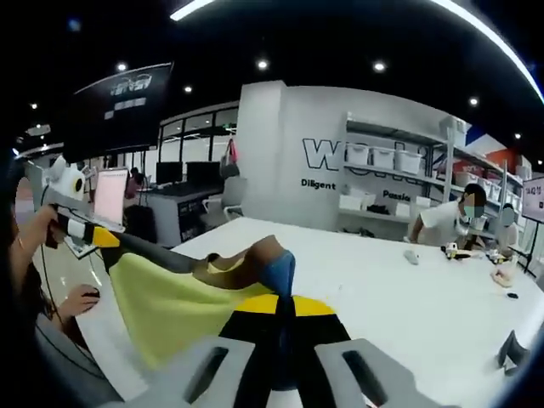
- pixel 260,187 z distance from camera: 273.5 cm.
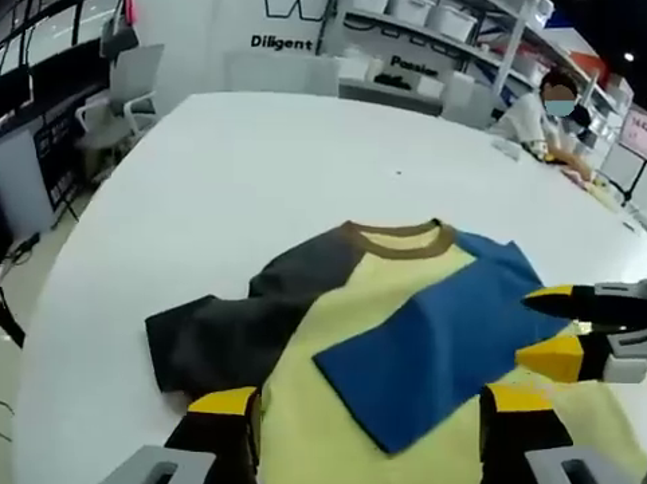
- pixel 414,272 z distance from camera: 27.4 cm.
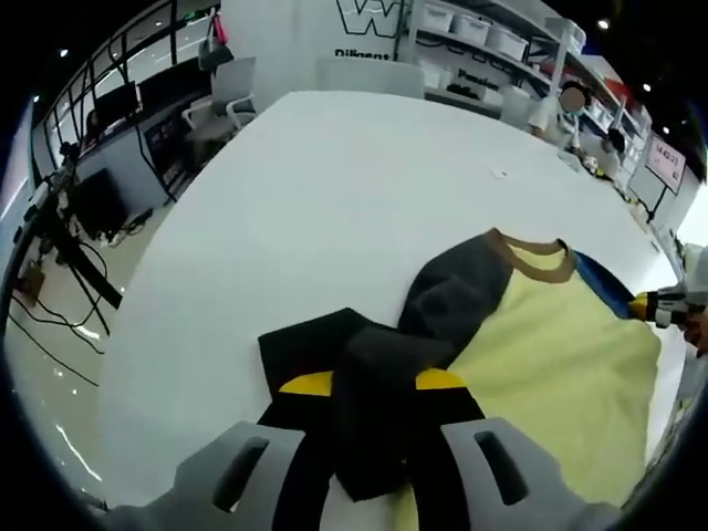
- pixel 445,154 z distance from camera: 34.4 cm.
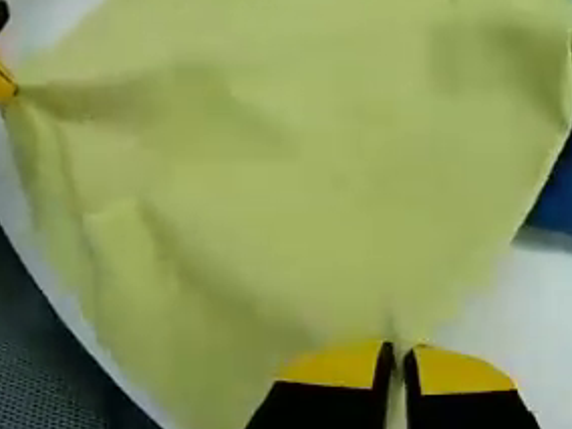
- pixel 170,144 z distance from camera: 21.4 cm.
